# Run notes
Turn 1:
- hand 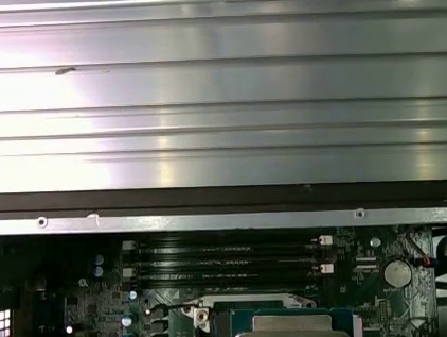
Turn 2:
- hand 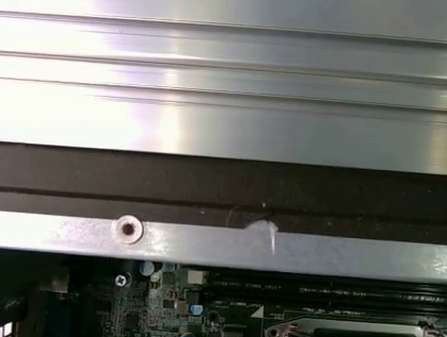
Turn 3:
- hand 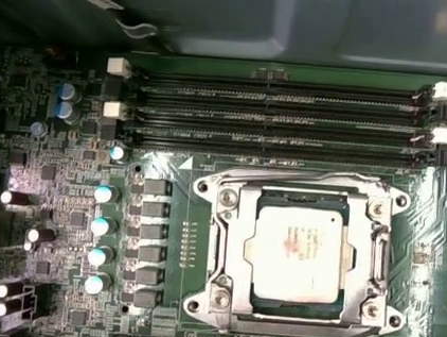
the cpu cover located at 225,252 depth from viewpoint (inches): 7.6
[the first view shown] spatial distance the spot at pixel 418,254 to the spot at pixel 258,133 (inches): 6.4
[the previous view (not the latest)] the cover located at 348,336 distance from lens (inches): 8.2
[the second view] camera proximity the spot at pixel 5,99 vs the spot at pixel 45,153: spot at pixel 45,153
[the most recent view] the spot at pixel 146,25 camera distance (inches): 7.4
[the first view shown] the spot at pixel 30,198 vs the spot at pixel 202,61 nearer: spot at pixel 30,198
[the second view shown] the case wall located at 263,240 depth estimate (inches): 2.8
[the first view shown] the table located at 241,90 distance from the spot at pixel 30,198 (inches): 8.7
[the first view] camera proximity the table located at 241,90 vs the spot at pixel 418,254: spot at pixel 418,254
